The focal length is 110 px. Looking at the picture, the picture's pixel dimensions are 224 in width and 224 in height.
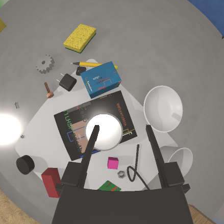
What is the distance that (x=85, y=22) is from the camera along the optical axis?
29.5 centimetres

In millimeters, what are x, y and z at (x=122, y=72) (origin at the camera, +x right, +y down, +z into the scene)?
(27, -108, 296)

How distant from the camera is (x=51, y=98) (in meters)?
0.273

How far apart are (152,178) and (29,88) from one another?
0.461m

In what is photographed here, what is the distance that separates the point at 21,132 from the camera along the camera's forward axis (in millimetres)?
258

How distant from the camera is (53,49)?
28.0cm

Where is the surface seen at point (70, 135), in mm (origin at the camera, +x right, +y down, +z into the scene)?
(-104, 57, 262)

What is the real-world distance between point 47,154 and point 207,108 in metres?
1.969

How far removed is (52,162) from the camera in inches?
10.34

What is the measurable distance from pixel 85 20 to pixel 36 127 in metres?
0.377

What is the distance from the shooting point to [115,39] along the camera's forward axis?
30.0 centimetres

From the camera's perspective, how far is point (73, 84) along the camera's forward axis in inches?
10.67

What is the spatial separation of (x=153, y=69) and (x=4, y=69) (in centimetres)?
52.3

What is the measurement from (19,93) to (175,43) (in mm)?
564

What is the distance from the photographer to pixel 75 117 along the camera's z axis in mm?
266

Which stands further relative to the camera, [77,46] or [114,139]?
[77,46]

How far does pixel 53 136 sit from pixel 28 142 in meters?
0.095

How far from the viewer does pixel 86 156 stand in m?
0.113

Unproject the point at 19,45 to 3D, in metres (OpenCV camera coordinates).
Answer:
(-0.355, -0.247, 0.267)
